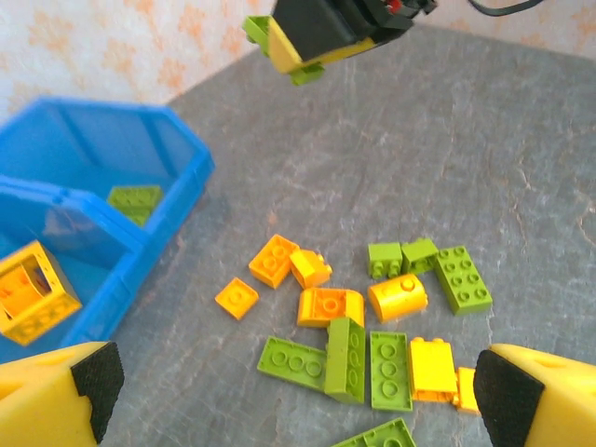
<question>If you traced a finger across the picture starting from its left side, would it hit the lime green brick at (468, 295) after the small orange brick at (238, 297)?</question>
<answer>yes</answer>
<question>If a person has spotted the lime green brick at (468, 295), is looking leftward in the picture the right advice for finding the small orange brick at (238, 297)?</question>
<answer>yes</answer>
